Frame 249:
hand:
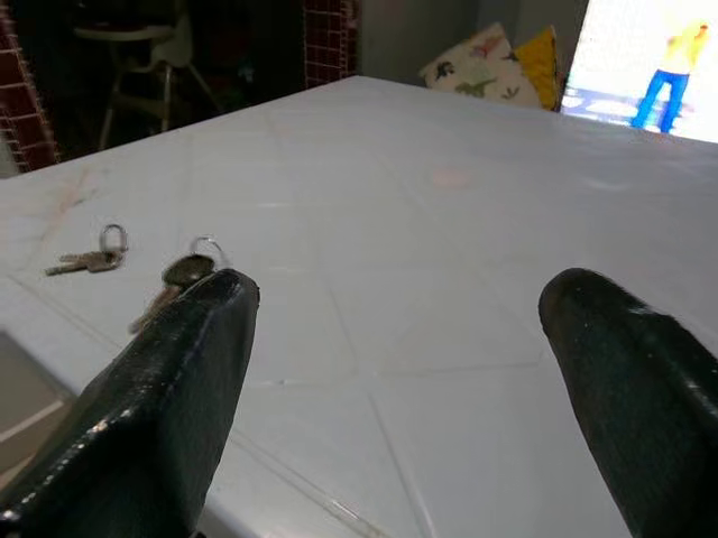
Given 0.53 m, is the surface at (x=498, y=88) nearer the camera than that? No
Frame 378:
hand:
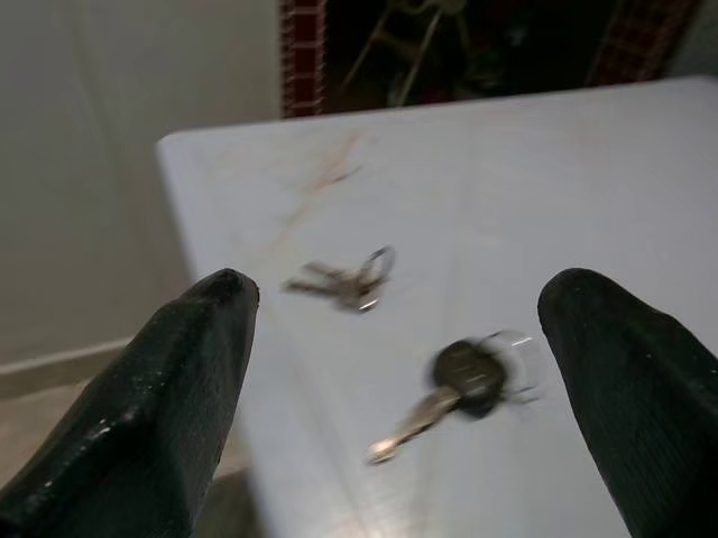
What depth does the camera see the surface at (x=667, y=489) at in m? 0.064 m
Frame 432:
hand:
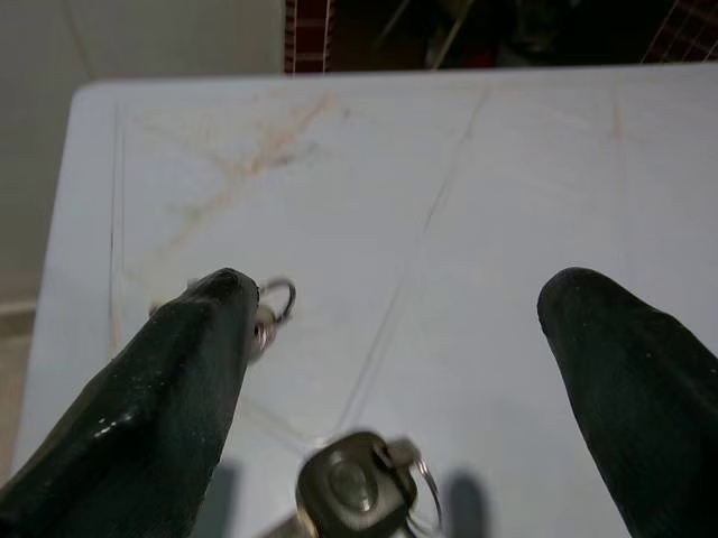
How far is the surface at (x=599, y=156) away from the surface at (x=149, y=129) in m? 0.309 m
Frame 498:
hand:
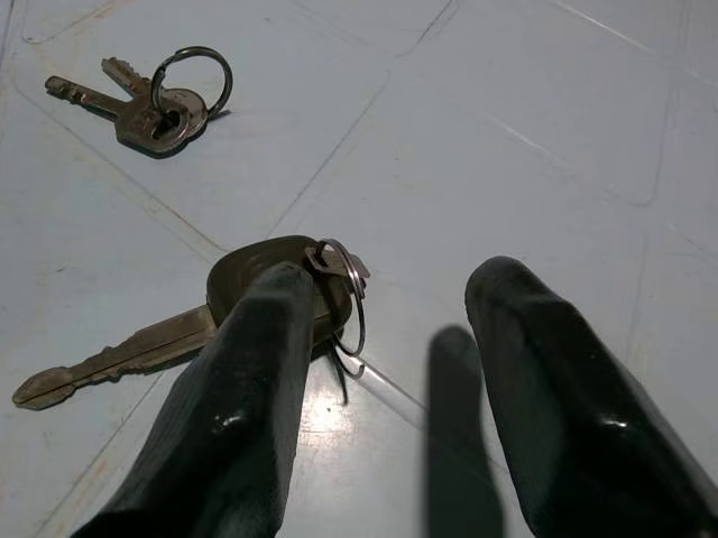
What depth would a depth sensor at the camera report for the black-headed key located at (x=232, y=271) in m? 0.110 m
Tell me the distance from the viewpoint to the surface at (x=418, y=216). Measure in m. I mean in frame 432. 0.254 m
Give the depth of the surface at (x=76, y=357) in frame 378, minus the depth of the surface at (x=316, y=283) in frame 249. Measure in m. 0.583 m
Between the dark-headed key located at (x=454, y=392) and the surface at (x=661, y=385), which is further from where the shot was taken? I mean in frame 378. The dark-headed key located at (x=454, y=392)
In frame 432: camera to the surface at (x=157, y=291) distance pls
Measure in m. 0.197 m
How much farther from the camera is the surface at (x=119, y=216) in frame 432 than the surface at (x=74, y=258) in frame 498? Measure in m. 0.112 m
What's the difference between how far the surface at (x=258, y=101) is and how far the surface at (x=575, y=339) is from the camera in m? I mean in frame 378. 0.697 m
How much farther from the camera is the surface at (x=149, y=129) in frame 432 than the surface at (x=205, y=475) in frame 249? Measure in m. 0.207 m
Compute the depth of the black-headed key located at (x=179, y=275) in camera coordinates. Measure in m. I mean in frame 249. 0.323 m
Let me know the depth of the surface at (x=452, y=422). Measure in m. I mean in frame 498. 0.108 m
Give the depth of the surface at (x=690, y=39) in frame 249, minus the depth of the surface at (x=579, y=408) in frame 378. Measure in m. 1.196 m
